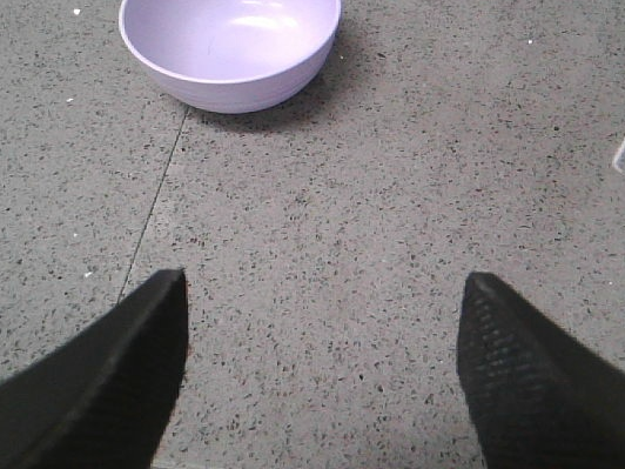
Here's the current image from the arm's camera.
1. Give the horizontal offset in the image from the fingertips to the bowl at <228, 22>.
6.7 cm left
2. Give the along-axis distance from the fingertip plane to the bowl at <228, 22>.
~31.6 cm
